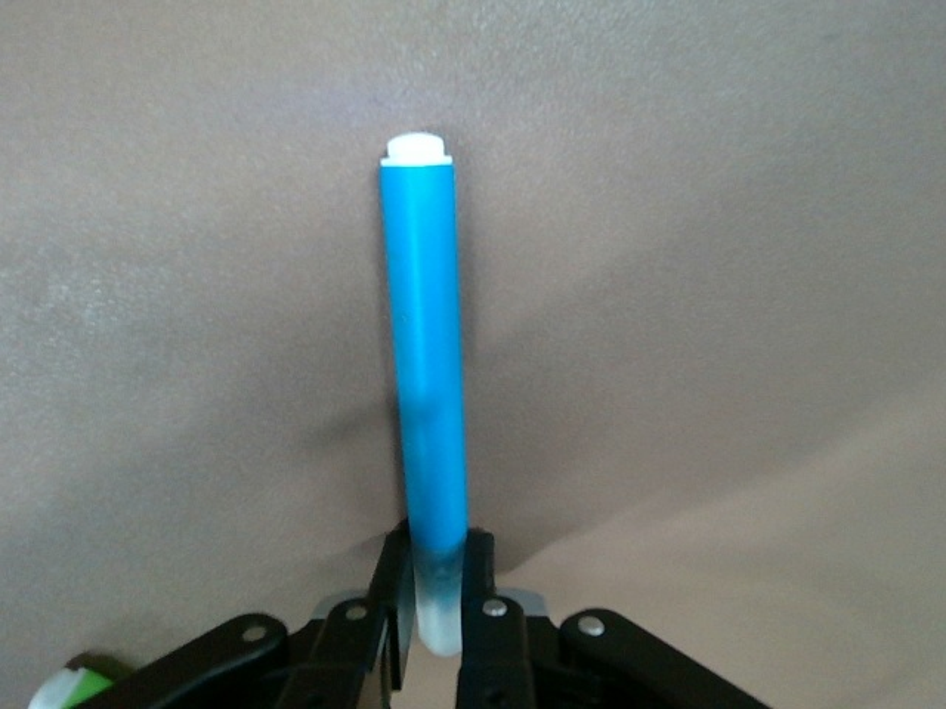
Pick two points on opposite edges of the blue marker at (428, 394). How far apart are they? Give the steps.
True size ~ 1.5 cm
Endpoints: (397, 396), (463, 392)
Size in pixels = sqrt((463 - 397)**2 + (396 - 392)**2) = 66 px
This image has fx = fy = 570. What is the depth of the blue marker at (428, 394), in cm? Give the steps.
Depth = focal length * true size / size in pixels = 570 * 1.5 / 66 = 13.0 cm
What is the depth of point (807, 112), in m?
0.134
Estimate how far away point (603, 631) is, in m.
0.107
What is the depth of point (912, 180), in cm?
14.2
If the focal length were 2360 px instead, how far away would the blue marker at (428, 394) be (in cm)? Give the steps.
Depth = focal length * true size / size in pixels = 2360 * 1.5 / 66 = 53.6 cm
